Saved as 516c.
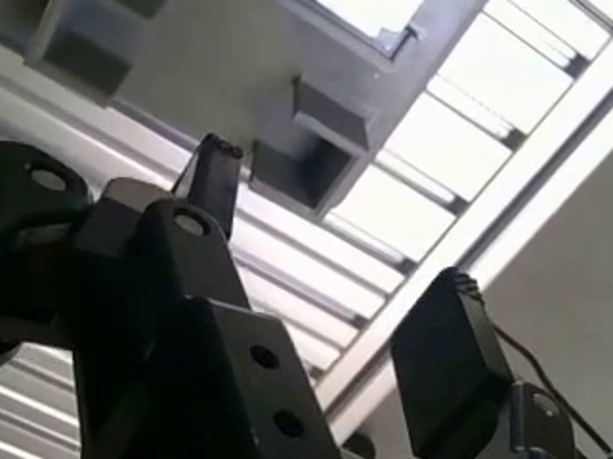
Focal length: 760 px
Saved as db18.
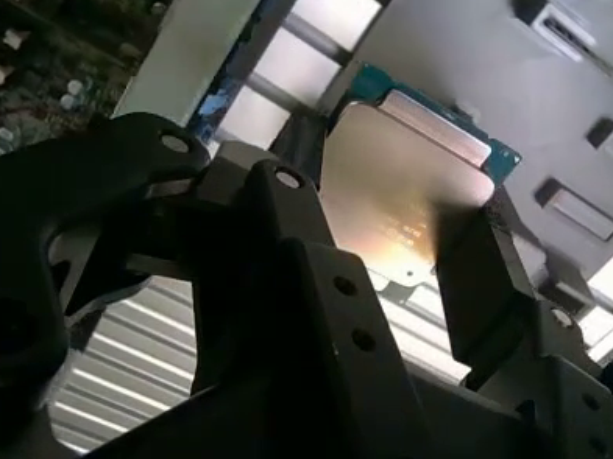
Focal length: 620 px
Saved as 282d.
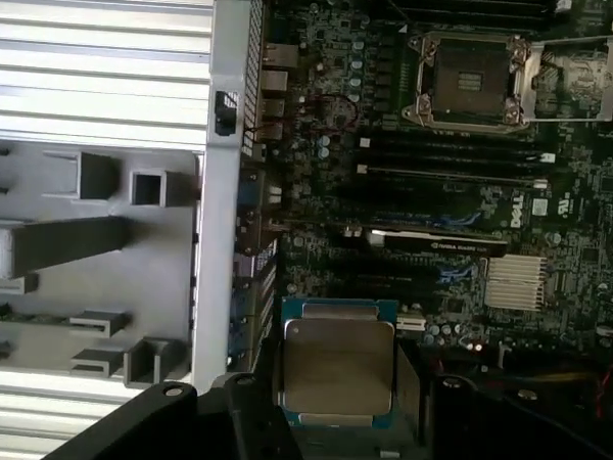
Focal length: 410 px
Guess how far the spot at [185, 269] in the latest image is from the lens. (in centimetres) 36.2 cm
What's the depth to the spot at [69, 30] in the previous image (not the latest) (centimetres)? 31.3 cm
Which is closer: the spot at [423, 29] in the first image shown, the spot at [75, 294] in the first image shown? the spot at [75, 294] in the first image shown
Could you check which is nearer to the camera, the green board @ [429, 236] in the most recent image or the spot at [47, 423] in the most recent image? the green board @ [429, 236] in the most recent image
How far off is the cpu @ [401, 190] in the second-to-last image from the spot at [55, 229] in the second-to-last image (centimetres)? 8.2 cm
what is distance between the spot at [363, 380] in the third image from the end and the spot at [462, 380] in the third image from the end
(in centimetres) 28.5 cm
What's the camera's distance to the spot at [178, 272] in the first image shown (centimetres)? 9.6 cm
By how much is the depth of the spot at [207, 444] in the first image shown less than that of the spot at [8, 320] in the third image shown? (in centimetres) 27.3 cm
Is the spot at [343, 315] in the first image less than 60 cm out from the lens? yes
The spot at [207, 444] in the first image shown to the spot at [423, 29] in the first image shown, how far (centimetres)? 25.5 cm
